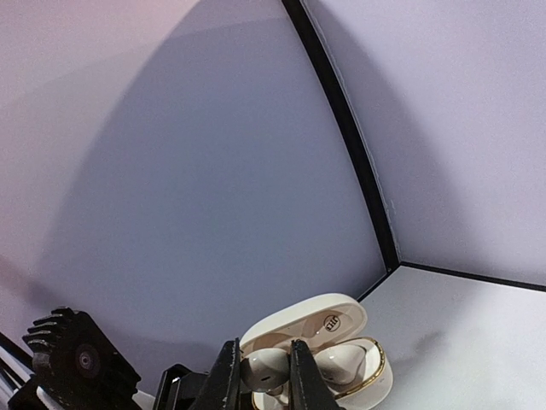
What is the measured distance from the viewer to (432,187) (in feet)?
1.81

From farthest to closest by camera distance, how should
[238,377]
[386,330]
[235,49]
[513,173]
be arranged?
[235,49], [386,330], [513,173], [238,377]

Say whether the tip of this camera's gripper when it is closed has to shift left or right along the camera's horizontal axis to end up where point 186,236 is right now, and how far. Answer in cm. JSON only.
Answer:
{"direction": "left", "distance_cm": 14.6}

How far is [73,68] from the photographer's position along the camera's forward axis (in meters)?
0.41

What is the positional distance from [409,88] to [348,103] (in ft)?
0.60

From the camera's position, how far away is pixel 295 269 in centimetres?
63.0

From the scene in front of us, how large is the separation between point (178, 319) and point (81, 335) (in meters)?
0.46

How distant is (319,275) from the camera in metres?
0.66

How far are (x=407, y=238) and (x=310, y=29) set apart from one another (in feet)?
1.88

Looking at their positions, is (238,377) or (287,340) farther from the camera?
(287,340)

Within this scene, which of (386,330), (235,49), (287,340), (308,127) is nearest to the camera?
(287,340)

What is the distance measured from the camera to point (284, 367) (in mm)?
77

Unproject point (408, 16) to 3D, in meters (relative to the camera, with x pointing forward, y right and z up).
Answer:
(0.400, 0.253, 0.335)

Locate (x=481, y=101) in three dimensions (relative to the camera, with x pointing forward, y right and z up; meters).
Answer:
(0.371, 0.358, 0.173)

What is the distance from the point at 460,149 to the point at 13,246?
2.709 ft

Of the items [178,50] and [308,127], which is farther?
[308,127]

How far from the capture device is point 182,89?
508 millimetres

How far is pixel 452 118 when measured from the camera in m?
0.44

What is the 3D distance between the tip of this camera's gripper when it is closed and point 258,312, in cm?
52.7

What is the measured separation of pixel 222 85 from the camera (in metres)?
0.54

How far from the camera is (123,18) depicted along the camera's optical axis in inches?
17.47

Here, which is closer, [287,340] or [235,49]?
[287,340]

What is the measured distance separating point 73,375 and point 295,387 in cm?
8.7

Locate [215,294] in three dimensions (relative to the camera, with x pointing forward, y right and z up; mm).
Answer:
(549, -98, -173)

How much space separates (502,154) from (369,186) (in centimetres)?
35.8

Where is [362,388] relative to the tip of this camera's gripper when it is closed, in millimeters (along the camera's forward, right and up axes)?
(12, 42, -28)

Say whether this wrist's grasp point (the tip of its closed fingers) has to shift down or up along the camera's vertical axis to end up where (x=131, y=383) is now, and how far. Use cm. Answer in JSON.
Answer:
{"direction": "down", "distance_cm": 3.1}
